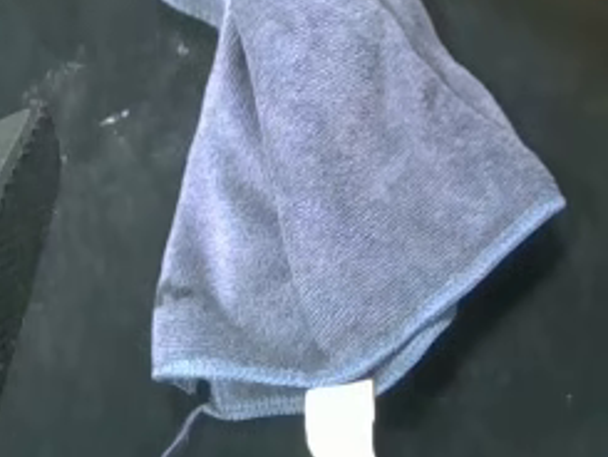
distance camera to point <562, 68>: 28 cm
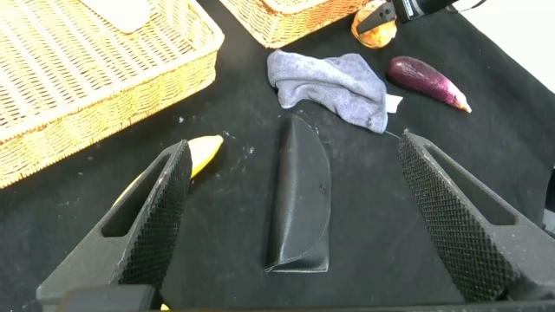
distance camera to point <244, 131>: 35 cm
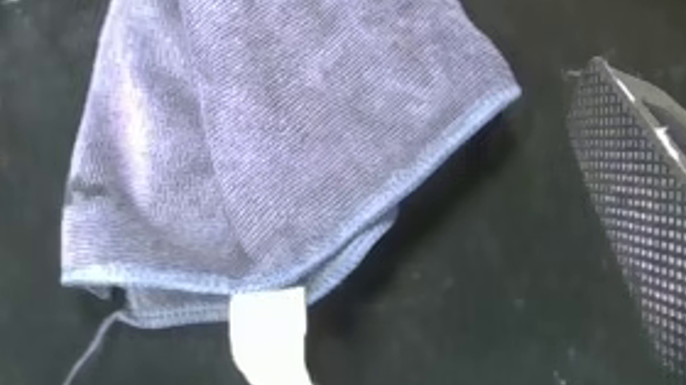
distance camera to the cloth at pixel <253, 62>: 22 cm
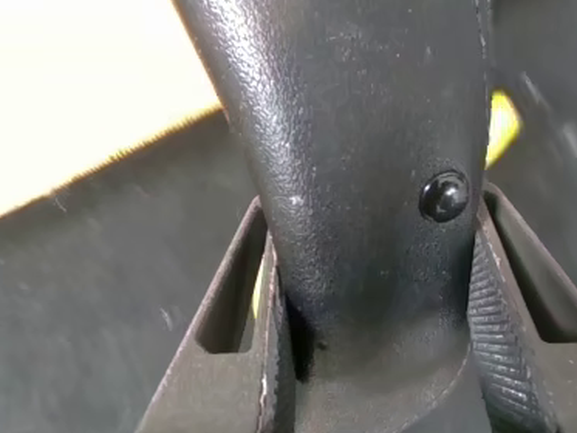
distance camera to the pouch at pixel <341, 107>: 8 cm
